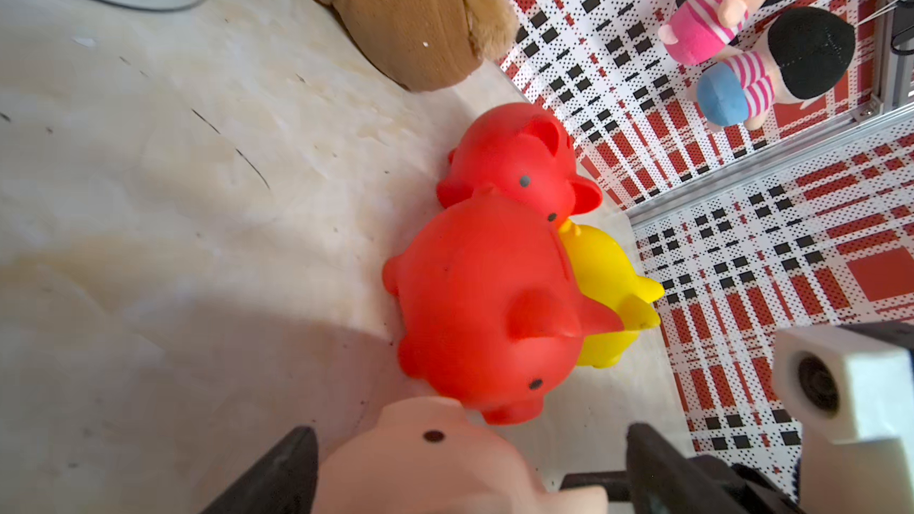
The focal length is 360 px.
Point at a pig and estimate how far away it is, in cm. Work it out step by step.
Location: (501, 318)
Opposite edges: (416, 237), (562, 381)
Apparent size = √((562 - 416)² + (381 - 237)²) = 205 px
Physical size ≈ 10.5 cm
Depth = focal length × physical size / apparent size = 360 × 10.5 / 205 = 18.4 cm
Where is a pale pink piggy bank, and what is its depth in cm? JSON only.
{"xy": [469, 507], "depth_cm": 10.0}
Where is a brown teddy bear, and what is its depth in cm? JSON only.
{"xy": [423, 6], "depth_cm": 24.3}
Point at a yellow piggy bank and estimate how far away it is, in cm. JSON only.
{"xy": [604, 273], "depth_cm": 29.8}
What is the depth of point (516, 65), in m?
0.605
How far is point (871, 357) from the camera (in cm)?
11.4
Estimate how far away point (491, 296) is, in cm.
17.3
